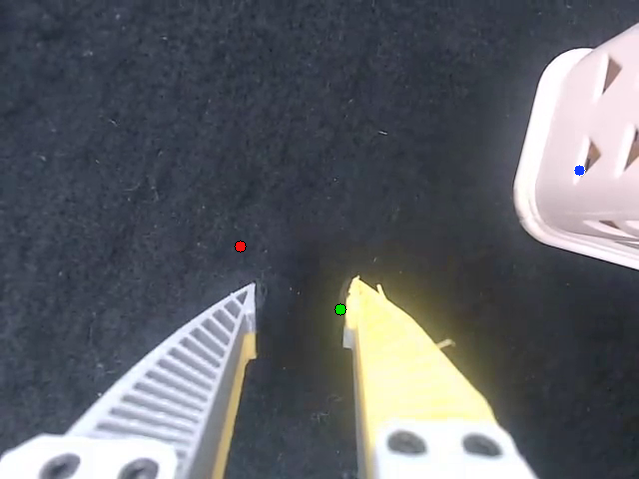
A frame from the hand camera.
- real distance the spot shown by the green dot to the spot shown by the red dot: 4.0 centimeters
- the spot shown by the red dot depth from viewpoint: 14.8 centimeters
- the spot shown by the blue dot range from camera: 13.6 centimeters
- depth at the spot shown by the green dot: 15.3 centimeters
